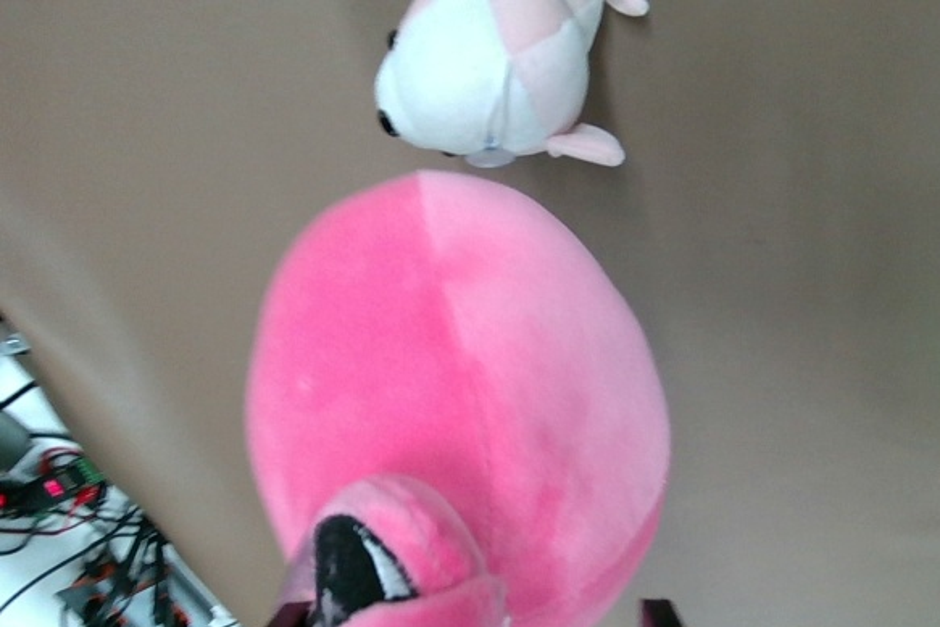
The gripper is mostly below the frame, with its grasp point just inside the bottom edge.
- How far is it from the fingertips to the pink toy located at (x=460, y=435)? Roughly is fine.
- About 0.05 metres.
